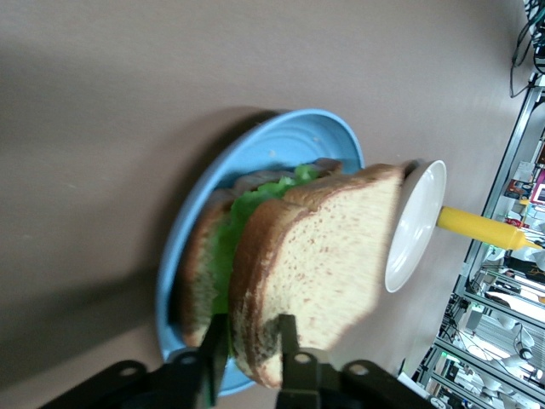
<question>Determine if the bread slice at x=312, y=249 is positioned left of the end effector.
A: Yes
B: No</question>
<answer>B</answer>
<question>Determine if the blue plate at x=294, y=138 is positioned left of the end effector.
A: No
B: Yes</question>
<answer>A</answer>
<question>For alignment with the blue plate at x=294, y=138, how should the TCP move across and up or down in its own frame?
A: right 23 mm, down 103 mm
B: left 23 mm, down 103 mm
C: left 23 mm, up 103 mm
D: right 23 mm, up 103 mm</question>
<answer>D</answer>
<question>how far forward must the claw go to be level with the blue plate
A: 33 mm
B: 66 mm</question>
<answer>B</answer>
